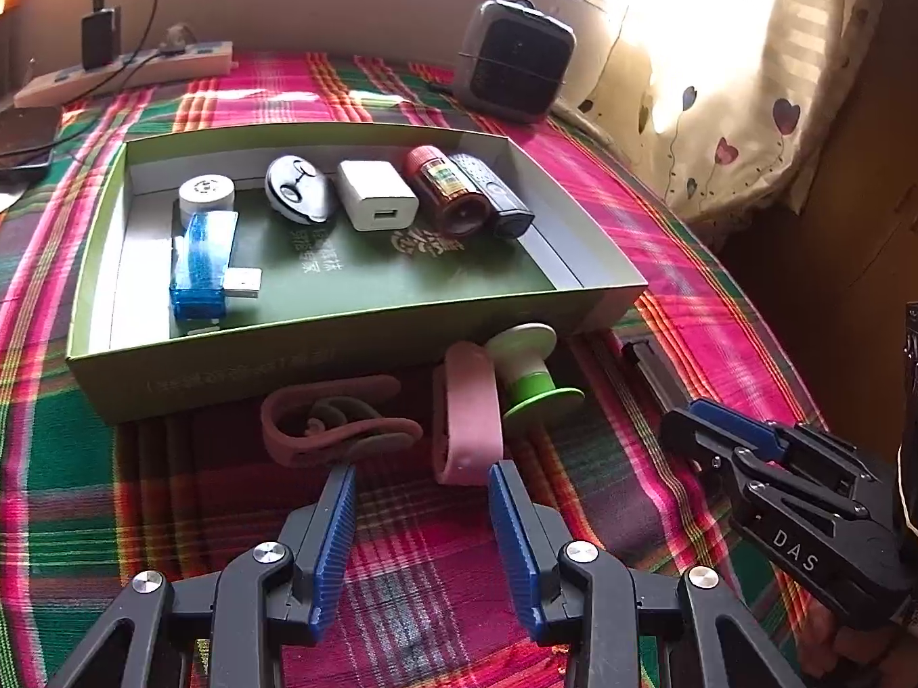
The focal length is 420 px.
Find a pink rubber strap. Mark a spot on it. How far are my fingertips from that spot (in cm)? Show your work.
Where the fingertips would meet: pixel (419, 473), depth ≈ 13.1 cm
Pink rubber strap: pixel (468, 441), depth ≈ 12.2 cm
Forward = object depth - fingertip depth = 12.2 - 13.1 = -0.9 cm
Right of the fingertips ≈ 1.5 cm
Down from the fingertips ≈ -1.2 cm
Total distance = sqrt(forward^2 + right^2 + down^2) = sqrt((-0.9)^2 + 1.5^2 + (-1.2)^2) = 2.1 cm
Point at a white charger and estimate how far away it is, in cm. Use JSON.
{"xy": [378, 199], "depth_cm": 18.6}
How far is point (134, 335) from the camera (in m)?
0.129
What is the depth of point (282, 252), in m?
0.175
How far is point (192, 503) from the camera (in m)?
0.107
